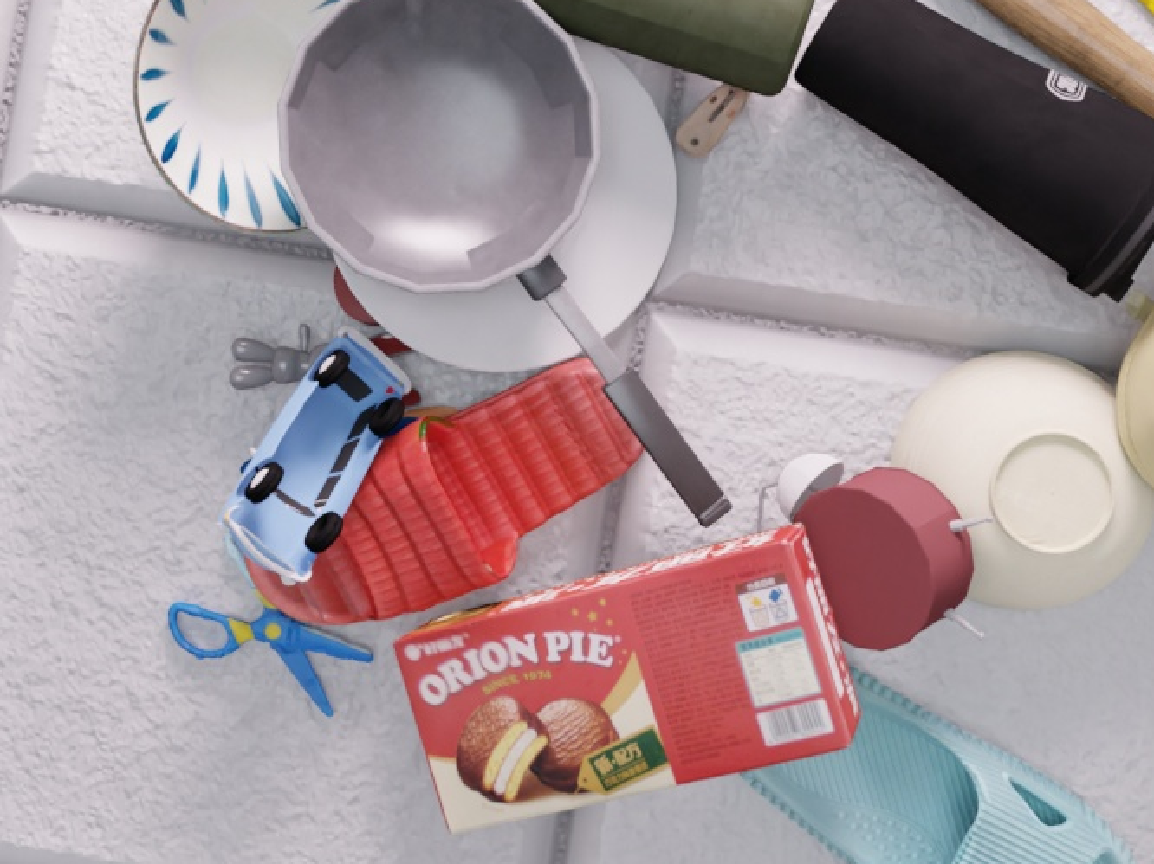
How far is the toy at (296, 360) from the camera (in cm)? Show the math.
Edges: (229, 374), (419, 393)
Actual size across the line of sight ≈ 11.2 cm
Size in the image = √((419 − 229)² + (393 − 374)²) = 191 px
Focal length ≈ 1590 px
Distance from the camera = focal length × actual size / size in the image = 1590 × 11.2 / 191 = 93.2 cm
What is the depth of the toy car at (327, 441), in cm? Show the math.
Edges: (378, 349), (253, 563)
Actual size across the line of sight ≈ 13.5 cm
Size in the image = √((378 − 253)² + (563 − 349)²) = 248 px
Distance from the camera = focal length × actual size / size in the image = 1590 × 13.5 / 248 = 86.6 cm
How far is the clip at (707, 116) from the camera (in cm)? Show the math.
Edges: (740, 89), (683, 152)
Actual size across the line of sight ≈ 5.0 cm
Size in the image = √((740 − 683)² + (152 − 89)²) = 85 px
Distance from the camera = focal length × actual size / size in the image = 1590 × 5.0 / 85 = 93.5 cm
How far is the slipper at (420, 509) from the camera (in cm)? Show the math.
Edges: (294, 618), (589, 361)
Actual size across the line of sight ≈ 22.3 cm
Size in the image = √((589 − 294)² + (618 − 361)²) = 391 px
Distance from the camera = focal length × actual size / size in the image = 1590 × 22.3 / 391 = 90.7 cm
